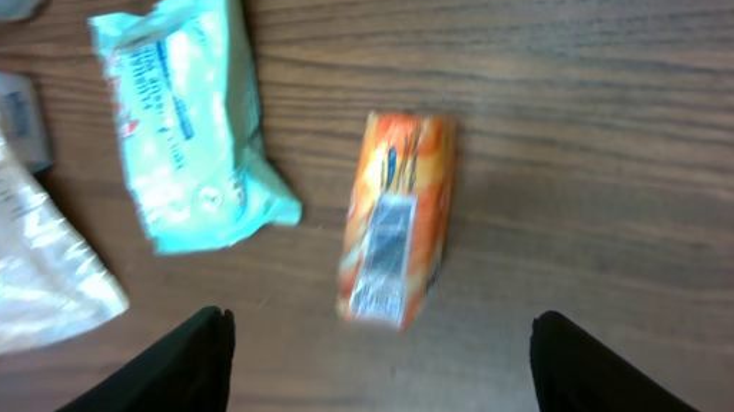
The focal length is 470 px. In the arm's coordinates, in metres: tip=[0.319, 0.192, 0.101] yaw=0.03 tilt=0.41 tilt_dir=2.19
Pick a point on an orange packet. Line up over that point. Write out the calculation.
Orange packet: pixel (404, 178)
Where the gripper would land: (442, 243)
Offset right in the image ~ -0.011 m
Offset up in the image ~ 0.024 m
Image right, in the arm's axes = (cos(yaw), sin(yaw)) = (cos(0.03), sin(0.03)) = (1.000, 0.030)
Image up, in the arm's axes = (-sin(yaw), cos(yaw)) = (-0.030, 1.000)
Move = offset right * image right + offset up * image up = -0.011 * (1.000, 0.030) + 0.024 * (-0.030, 1.000) = (-0.012, 0.024) m
New position = tip + move = (0.319, 0.192) + (-0.012, 0.024) = (0.307, 0.216) m
Length of the move = sqrt((-0.012)**2 + 0.024**2) = 0.027 m
Lined up to begin with (within 0.02 m)? 0.027 >= 0.02, so no
